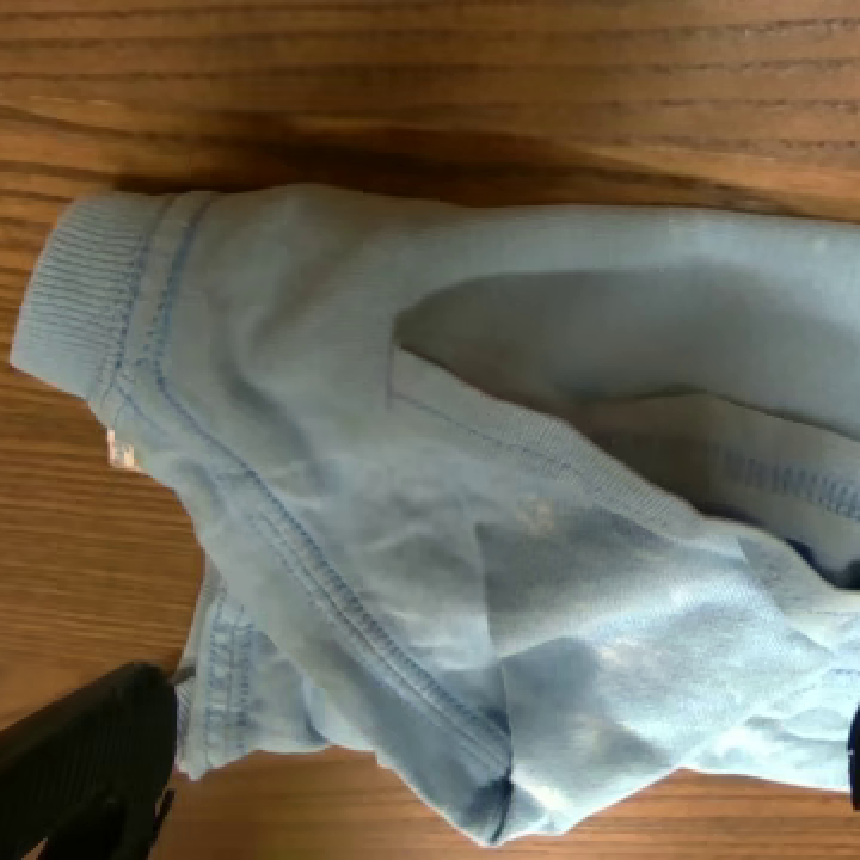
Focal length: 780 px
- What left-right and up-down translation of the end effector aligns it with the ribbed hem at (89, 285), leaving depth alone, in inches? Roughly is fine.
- left: 3 in / up: 1 in
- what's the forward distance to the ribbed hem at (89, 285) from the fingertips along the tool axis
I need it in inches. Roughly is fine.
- 3 in
